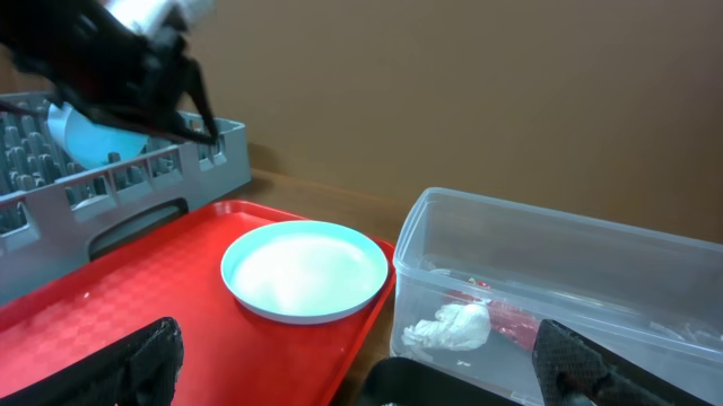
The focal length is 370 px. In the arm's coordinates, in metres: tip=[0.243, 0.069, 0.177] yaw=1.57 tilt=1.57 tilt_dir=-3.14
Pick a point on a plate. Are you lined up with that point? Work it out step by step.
Plate: pixel (305, 268)
Going straight down, the gripper lands: below the picture
Error right in the picture ≈ -0.047 m
Error up in the picture ≈ 0.282 m
Picture right, in the arm's axes = (cos(yaw), sin(yaw)) = (cos(1.57), sin(1.57)) = (0.001, 1.000)
Picture up, in the arm's axes = (-sin(yaw), cos(yaw)) = (-1.000, 0.001)
Move = error right × picture right + error up × picture up = -0.047 × (0.001, 1.000) + 0.282 × (-1.000, 0.001) = (-0.282, -0.047) m
Target = tip + move = (0.243, 0.069) + (-0.282, -0.047) = (-0.039, 0.022) m
Distance to move = √((-0.282)² + (-0.047)²) = 0.286 m
Lined up (within 0.02 m)? 0.286 ≥ 0.02, so no
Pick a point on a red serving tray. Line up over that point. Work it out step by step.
Red serving tray: pixel (260, 361)
Going straight down, the gripper lands: below the picture
Error right in the picture ≈ -0.066 m
Error up in the picture ≈ 0.150 m
Picture right, in the arm's axes = (cos(yaw), sin(yaw)) = (cos(1.57), sin(1.57)) = (0.001, 1.000)
Picture up, in the arm's axes = (-sin(yaw), cos(yaw)) = (-1.000, 0.001)
Move = error right × picture right + error up × picture up = -0.066 × (0.001, 1.000) + 0.150 × (-1.000, 0.001) = (-0.150, -0.066) m
Target = tip + move = (0.243, 0.069) + (-0.150, -0.066) = (0.093, 0.003) m
Distance to move = √((-0.150)² + (-0.066)²) = 0.164 m
Lined up before the move (within 0.02 m)? 0.164 ≥ 0.02, so no
